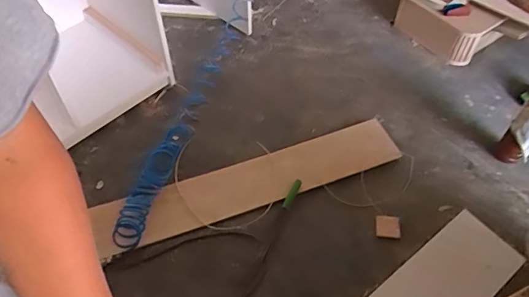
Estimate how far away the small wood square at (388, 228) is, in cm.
136.5
